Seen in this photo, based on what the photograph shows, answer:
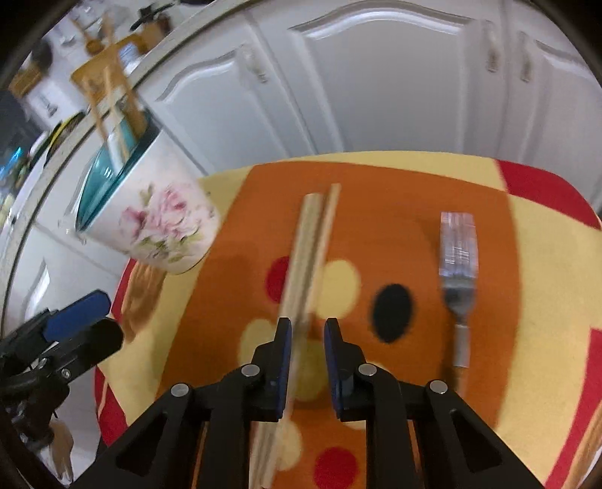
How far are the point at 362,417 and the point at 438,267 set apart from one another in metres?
0.10

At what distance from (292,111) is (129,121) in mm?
427

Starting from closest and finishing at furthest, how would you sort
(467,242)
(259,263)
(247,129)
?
(467,242) → (259,263) → (247,129)

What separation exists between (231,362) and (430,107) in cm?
50.8

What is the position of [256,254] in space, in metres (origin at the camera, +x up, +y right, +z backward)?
(0.010, -0.039, -0.188)

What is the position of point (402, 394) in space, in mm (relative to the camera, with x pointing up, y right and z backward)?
(-44, 34, -66)

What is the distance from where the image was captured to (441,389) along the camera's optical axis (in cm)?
6.5

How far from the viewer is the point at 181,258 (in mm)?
195

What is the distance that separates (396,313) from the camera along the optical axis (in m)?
0.13

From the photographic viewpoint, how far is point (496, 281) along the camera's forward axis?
0.11 metres

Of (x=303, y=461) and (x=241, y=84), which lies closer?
(x=303, y=461)

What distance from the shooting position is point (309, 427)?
0.381 feet

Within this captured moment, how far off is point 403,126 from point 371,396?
50.1 centimetres

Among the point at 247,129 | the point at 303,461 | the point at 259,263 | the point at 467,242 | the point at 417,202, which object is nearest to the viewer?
the point at 303,461

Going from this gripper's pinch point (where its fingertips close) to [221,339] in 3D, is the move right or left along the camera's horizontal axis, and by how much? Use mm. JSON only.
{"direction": "left", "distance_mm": 64}

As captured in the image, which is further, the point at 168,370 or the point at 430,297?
the point at 168,370

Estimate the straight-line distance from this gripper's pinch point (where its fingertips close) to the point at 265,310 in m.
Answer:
0.04

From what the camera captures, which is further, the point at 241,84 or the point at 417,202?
the point at 241,84

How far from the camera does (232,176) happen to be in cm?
25.6

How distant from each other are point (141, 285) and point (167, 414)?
0.25 metres

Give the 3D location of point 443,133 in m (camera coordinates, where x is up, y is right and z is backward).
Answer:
(0.278, 0.292, -0.359)

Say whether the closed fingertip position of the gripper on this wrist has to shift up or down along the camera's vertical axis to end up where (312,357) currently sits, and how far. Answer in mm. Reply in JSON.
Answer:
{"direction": "down", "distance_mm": 19}

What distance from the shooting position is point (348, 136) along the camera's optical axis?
0.47 meters

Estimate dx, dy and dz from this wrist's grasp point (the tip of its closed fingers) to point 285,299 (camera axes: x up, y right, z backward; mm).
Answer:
(15, -13, -25)

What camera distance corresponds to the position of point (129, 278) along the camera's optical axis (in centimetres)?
25.9

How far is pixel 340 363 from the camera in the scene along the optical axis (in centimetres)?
8.6

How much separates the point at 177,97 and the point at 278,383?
0.71 metres
